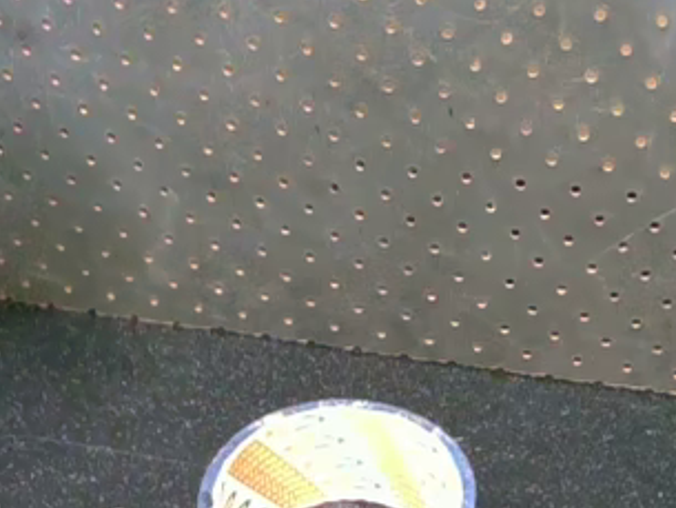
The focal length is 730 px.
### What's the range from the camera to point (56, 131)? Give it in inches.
15.8 in.

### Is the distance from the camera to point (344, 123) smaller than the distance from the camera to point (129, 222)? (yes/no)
Yes.

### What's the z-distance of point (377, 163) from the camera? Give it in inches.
13.9 in.

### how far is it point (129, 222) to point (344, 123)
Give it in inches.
5.3 in.

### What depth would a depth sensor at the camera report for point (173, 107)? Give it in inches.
14.8 in.

